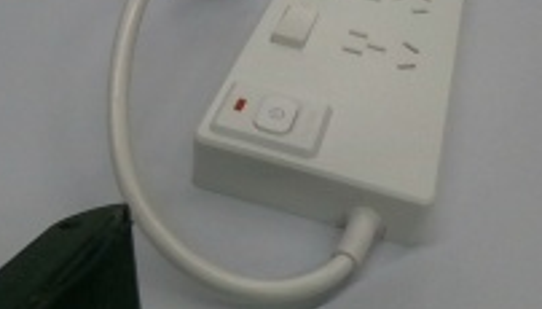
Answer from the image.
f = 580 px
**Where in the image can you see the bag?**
I don't see any bag in this image.

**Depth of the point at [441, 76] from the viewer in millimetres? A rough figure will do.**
238 mm

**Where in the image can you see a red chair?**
No red chair in view, so I can't say.

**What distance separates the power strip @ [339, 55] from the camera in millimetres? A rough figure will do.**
242 mm

